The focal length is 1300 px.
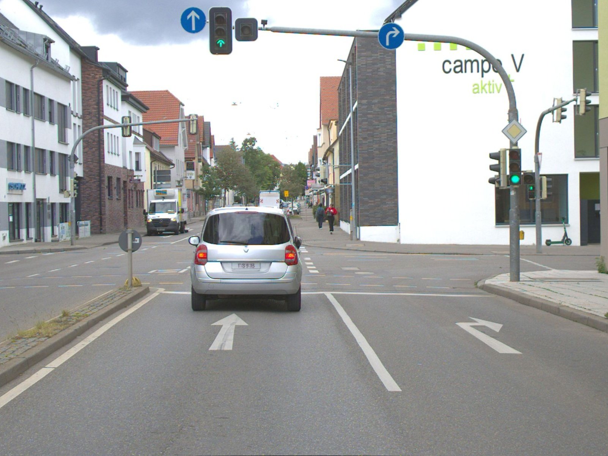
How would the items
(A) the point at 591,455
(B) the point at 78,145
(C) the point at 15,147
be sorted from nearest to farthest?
(A) the point at 591,455 → (C) the point at 15,147 → (B) the point at 78,145

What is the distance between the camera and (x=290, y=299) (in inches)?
758

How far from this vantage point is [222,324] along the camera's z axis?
1691 cm

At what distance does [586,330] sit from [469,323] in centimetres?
159

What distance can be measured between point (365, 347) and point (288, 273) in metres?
4.66

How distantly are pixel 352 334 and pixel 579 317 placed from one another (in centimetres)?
451

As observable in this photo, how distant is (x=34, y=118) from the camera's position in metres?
62.5

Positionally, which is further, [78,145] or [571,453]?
[78,145]

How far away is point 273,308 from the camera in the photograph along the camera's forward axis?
19924 millimetres

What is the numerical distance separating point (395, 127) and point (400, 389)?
48185 millimetres

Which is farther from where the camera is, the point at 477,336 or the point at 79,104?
the point at 79,104

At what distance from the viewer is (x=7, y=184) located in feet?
189

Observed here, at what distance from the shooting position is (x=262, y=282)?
18570 mm

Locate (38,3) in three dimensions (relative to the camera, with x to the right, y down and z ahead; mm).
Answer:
(-15477, -12984, 75778)

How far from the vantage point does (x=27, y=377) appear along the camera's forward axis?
11565mm

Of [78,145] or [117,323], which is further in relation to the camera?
[78,145]

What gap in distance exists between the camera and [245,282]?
1856 centimetres

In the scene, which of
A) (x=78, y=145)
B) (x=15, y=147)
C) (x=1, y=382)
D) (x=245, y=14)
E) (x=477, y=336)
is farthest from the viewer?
(x=78, y=145)

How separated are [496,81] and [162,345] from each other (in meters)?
45.7

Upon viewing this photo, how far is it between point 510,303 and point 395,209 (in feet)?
121

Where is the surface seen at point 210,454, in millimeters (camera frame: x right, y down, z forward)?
(-578, 1391, 8059)

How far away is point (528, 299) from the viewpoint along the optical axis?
22601 millimetres

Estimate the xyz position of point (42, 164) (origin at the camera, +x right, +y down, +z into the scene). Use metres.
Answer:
(-12.94, -3.12, 64.38)
